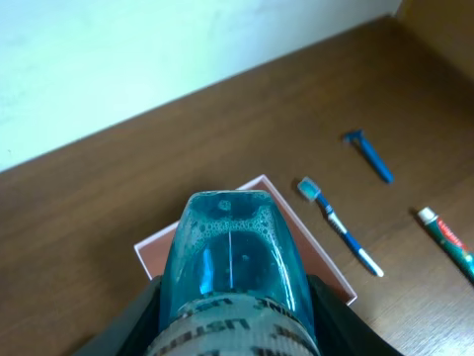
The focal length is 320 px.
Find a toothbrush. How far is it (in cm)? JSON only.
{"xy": [308, 187], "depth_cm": 53.2}
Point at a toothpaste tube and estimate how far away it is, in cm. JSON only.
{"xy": [454, 247], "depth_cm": 50.3}
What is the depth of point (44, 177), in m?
0.503
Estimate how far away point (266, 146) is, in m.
0.579
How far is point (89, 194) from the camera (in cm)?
49.7
